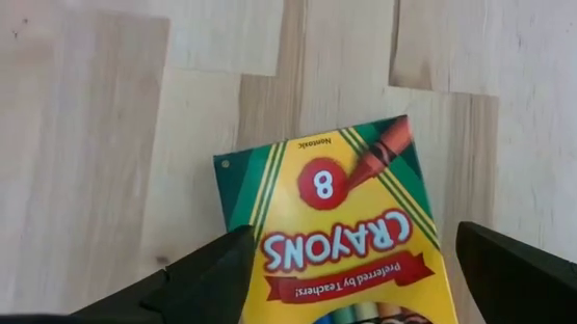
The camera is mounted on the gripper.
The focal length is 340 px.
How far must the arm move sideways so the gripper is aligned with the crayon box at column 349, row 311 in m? left 0.005 metres
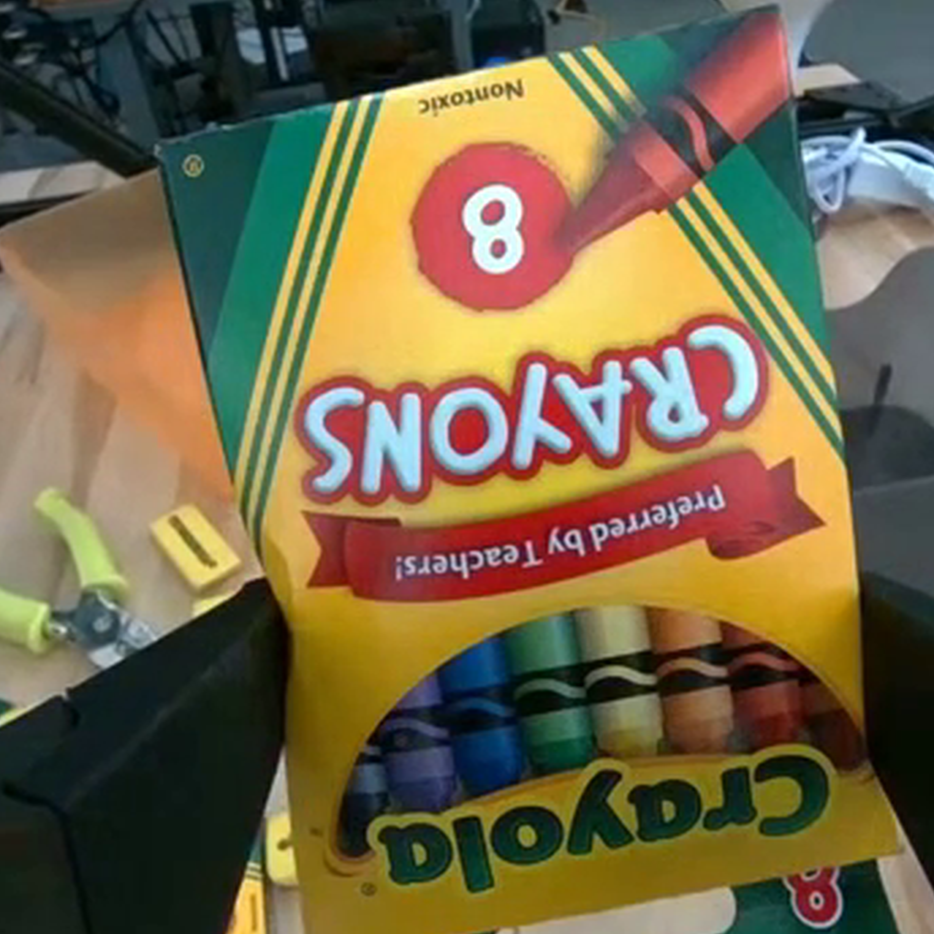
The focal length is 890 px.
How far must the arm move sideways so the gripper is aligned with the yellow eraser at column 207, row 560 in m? left 0.136 metres
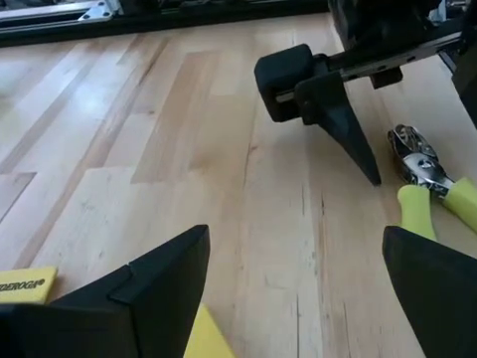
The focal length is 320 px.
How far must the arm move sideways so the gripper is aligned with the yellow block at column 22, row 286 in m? left 0.145 metres
